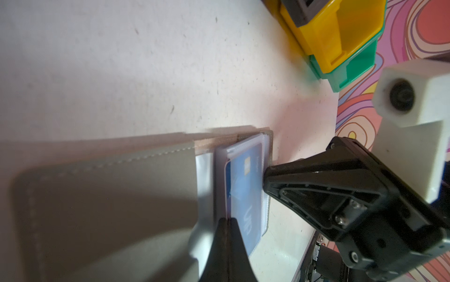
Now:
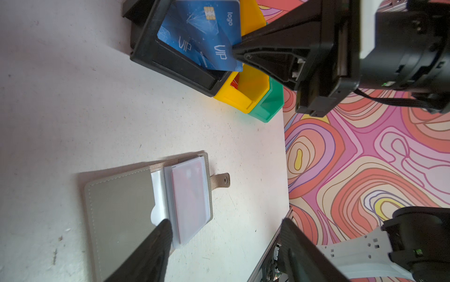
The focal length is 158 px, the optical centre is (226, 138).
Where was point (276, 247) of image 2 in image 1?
[316, 246]
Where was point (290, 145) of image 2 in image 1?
[342, 124]
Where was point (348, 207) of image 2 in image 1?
hidden
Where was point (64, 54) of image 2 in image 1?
out of view
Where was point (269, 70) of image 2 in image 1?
moved
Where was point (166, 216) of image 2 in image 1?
[214, 247]
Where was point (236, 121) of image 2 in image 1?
[303, 86]
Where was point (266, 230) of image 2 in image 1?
[309, 227]
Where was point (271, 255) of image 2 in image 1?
[311, 255]
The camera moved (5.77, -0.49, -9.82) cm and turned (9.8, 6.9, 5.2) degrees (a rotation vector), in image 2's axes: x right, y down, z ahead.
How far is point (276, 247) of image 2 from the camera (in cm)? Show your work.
Match in image 1: (316, 246)
Lens distortion: small, but non-square pixels can throw off triangulation
Depth by eye ≈ 48.0 cm
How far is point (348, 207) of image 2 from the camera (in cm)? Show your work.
Match in image 1: hidden, so can't triangulate
Depth by eye ≈ 63.5 cm
